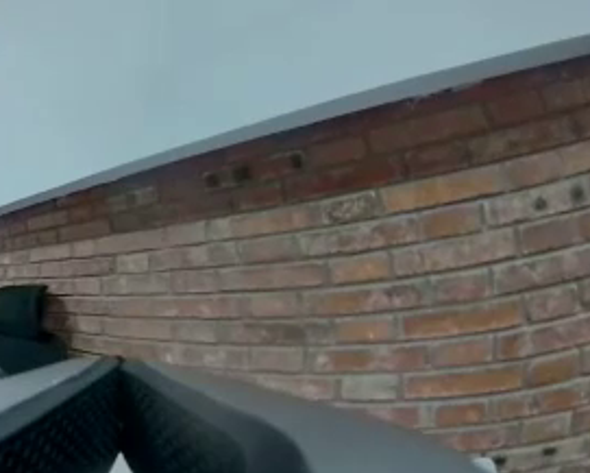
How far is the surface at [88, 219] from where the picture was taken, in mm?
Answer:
799 millimetres
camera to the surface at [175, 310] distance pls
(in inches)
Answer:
29.3 inches
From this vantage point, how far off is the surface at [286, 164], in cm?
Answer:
69.3 centimetres
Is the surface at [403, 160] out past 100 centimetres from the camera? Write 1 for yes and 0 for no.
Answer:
0
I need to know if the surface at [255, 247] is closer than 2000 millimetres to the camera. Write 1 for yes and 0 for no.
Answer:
1
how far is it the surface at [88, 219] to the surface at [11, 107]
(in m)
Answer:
0.456 metres
